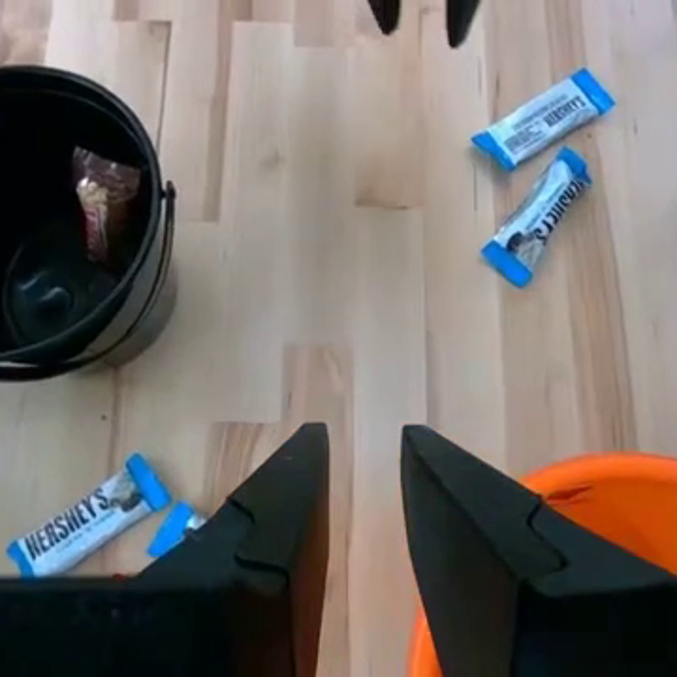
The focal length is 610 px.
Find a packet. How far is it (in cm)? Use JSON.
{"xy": [576, 100], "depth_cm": 40.2}
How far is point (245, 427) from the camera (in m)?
0.36
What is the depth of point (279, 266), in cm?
38.7
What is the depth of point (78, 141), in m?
0.33
